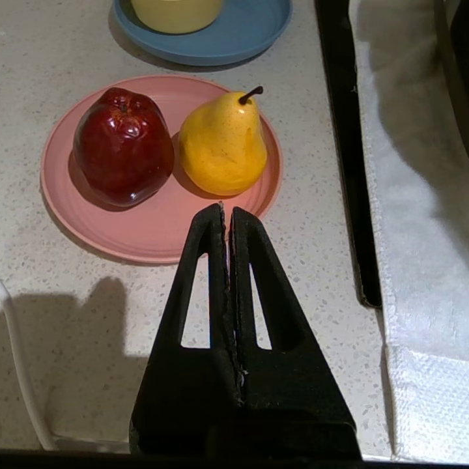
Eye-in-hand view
**Which side of the yellow pear needs a block so the red apple can't slide sideways into it, left or right, from the camera's view?**
left

**From the viewpoint of someone standing in front of the camera but facing away from the lens, on which side, right or left, does the yellow pear sit relative to the red apple?**
right

